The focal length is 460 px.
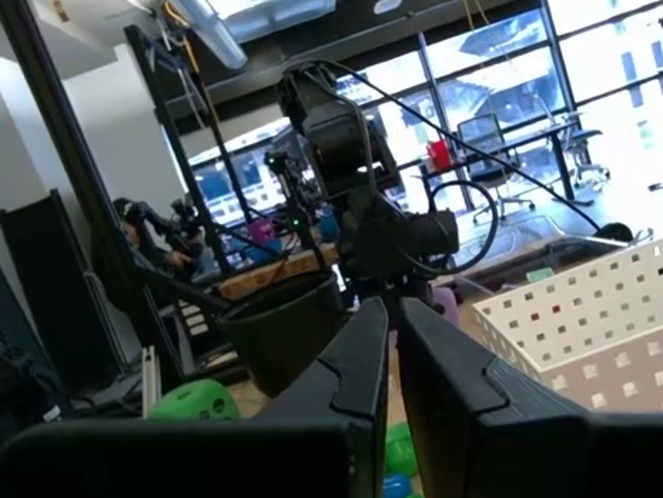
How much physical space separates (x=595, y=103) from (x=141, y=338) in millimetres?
4435

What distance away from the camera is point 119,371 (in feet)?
10.85

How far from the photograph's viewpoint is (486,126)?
4077 millimetres

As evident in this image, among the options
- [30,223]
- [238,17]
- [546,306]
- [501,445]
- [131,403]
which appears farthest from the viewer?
[238,17]

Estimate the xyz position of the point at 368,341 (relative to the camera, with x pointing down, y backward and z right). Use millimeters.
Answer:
(16, -81, 7)

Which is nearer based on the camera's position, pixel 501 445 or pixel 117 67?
pixel 501 445

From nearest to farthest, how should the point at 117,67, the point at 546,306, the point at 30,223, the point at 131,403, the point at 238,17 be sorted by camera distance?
the point at 546,306 < the point at 131,403 < the point at 30,223 < the point at 117,67 < the point at 238,17

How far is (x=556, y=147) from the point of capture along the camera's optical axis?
402.1cm

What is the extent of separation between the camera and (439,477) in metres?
0.07

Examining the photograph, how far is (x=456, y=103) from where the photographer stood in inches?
162.82

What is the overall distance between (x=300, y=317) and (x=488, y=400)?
54.5 centimetres

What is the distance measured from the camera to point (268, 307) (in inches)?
28.03

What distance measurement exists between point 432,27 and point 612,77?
1655 millimetres

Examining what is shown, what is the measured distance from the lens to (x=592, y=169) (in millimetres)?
4024

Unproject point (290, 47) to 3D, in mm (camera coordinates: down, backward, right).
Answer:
(-1784, -4142, -363)

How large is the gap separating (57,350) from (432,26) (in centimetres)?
391.5

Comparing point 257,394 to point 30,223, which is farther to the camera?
point 30,223

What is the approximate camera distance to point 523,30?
4.00 meters

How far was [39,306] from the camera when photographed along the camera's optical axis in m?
3.26

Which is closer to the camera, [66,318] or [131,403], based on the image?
[131,403]

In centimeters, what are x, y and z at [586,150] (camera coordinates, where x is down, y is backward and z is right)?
(-88.8, -406.1, 230.6)

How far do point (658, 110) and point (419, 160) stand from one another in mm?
2251

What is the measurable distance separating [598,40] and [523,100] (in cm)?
79.7
